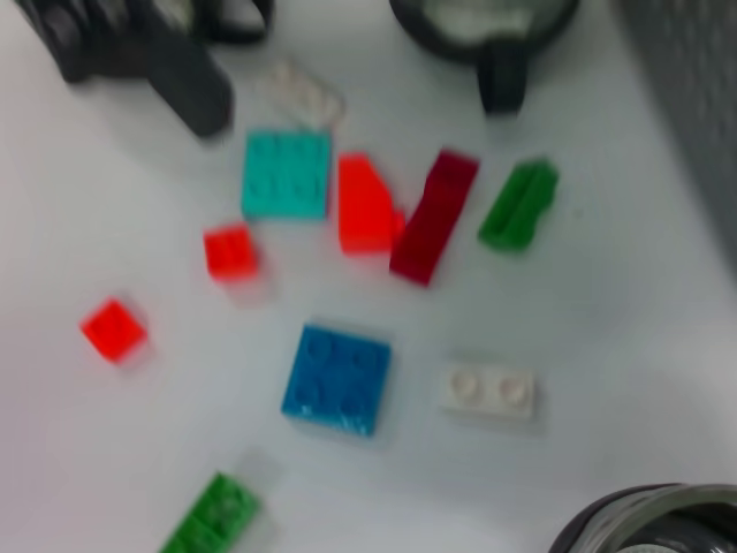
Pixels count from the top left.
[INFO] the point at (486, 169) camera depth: 10.6 inches
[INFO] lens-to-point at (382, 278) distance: 10.2 inches
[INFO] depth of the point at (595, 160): 10.7 inches
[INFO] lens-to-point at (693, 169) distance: 9.5 inches
